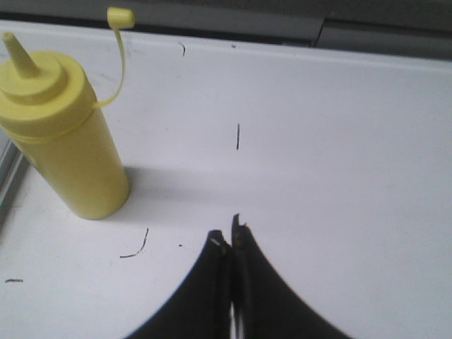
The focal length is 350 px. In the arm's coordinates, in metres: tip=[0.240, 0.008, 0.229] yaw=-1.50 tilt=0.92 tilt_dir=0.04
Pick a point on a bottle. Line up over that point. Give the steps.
Bottle: at (51, 113)
Spot straight below the gripper: (223, 333)
Error right in the image: about -0.105 m
Error up in the image: about 0.102 m
Image right, in the arm's axes = (cos(yaw), sin(yaw)) = (cos(-1.50), sin(-1.50)) = (0.071, -0.997)
Image up, in the arm's axes = (-sin(yaw), cos(yaw)) = (0.997, 0.071)
Move = error right * image right + error up * image up = -0.105 * (0.071, -0.997) + 0.102 * (0.997, 0.071) = (0.094, 0.112) m
New position = tip + move = (0.240, 0.008) + (0.094, 0.112) = (0.334, 0.120) m
Length of the move = sqrt(0.094^2 + 0.112^2) = 0.146 m
Lined up already (within 0.02 m)? 0.146 >= 0.02, so no
